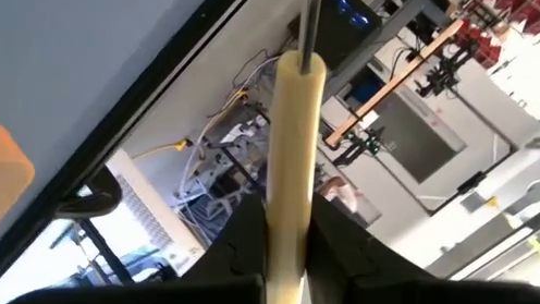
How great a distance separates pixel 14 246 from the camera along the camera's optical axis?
1.007ft

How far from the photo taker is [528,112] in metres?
3.477

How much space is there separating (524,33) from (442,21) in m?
1.487

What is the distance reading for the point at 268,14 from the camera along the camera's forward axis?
7.459 ft

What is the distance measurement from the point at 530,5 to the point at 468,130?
51.96 inches

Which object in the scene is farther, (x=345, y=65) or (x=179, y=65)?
(x=345, y=65)

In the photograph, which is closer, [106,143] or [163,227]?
[106,143]

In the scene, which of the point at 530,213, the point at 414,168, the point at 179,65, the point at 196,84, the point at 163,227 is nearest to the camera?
the point at 179,65

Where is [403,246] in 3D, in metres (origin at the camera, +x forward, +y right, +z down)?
(3.816, 1.391, 0.994)

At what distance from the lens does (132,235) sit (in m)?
3.262

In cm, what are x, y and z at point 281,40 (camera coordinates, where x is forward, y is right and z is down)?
(276.3, 8.3, -86.2)

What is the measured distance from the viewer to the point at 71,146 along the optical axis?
0.274 meters

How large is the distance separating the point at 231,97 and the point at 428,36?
1.650 m

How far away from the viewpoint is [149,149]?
2526mm

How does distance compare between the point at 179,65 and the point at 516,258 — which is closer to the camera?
the point at 179,65

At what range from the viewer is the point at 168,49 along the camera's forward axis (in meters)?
0.262

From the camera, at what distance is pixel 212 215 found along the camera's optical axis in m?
4.080

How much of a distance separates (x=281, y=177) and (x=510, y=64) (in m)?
4.251

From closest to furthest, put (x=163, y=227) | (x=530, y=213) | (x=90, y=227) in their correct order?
(x=163, y=227) → (x=90, y=227) → (x=530, y=213)

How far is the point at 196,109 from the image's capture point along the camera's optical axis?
258.3cm

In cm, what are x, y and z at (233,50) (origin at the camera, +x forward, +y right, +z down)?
(230.3, -24.2, -66.1)

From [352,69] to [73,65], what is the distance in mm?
2774

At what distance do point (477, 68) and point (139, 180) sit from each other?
3.385 metres
